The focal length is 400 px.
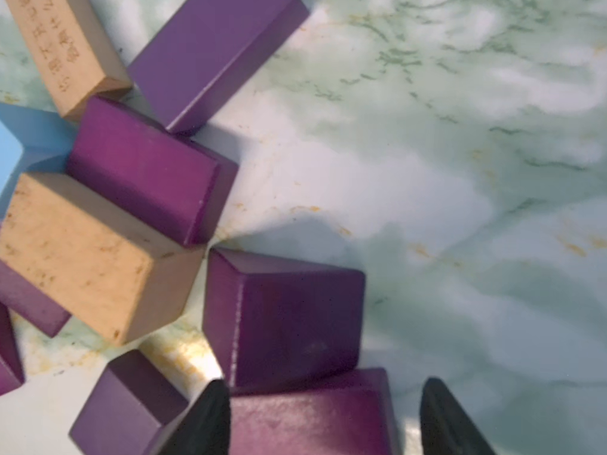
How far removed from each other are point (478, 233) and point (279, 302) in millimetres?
61

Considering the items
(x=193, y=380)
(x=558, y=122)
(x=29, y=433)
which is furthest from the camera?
(x=29, y=433)

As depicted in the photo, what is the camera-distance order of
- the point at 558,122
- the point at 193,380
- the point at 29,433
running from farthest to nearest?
the point at 29,433
the point at 193,380
the point at 558,122

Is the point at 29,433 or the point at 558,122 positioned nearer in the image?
the point at 558,122

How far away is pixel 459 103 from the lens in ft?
0.39

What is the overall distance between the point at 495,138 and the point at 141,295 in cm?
11.4

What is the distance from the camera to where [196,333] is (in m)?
0.15

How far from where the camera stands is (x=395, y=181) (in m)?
0.12

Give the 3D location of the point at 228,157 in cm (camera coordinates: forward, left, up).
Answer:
(14.2, 2.6, 2.4)

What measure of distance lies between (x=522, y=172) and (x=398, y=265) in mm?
44

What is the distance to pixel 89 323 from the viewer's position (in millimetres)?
127

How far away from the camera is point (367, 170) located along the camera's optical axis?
0.419 feet

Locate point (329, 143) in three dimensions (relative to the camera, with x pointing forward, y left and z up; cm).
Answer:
(13.1, -0.9, 2.7)

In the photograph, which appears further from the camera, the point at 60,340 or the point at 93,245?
the point at 60,340

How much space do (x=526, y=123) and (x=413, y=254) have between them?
0.160 ft

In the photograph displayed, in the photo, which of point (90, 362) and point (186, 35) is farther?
point (90, 362)

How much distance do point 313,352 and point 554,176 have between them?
0.276 feet

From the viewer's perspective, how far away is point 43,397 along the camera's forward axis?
0.17 m

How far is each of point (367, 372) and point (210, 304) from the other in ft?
0.17

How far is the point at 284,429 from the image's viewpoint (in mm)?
125

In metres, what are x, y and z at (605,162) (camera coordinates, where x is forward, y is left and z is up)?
(0.108, -0.084, 0.017)

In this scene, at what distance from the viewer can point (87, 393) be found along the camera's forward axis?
0.17 m

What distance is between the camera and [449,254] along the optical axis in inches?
4.80
